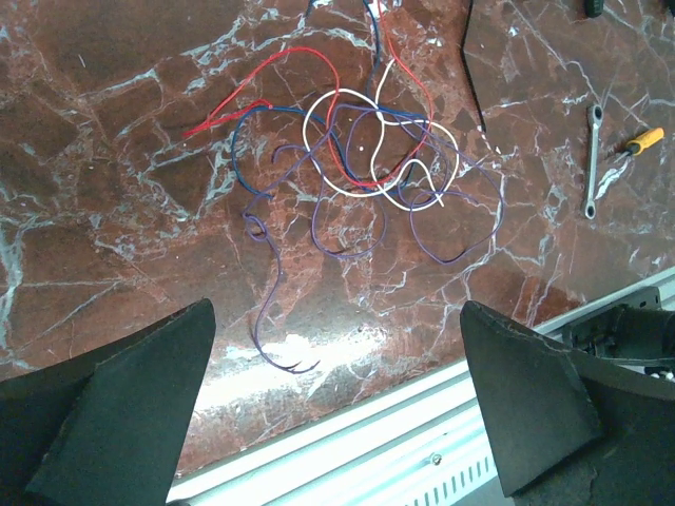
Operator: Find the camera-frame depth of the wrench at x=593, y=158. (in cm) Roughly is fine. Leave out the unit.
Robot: 48
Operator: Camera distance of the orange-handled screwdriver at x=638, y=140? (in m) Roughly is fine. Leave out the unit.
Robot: 0.52
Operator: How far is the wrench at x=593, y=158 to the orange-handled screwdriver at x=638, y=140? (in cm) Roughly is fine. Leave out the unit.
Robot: 9
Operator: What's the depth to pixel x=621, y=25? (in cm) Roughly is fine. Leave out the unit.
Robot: 52
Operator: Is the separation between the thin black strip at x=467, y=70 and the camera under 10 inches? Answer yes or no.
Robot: No
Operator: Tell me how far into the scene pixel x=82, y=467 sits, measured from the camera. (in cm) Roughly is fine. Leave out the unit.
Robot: 7
